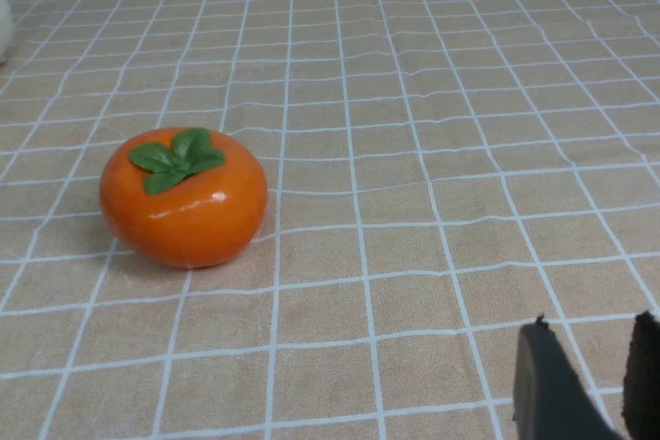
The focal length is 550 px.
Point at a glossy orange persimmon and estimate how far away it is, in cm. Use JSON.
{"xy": [183, 195], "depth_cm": 27.7}
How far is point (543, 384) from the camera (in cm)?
8.9
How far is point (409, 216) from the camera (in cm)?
33.7
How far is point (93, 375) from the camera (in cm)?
26.2
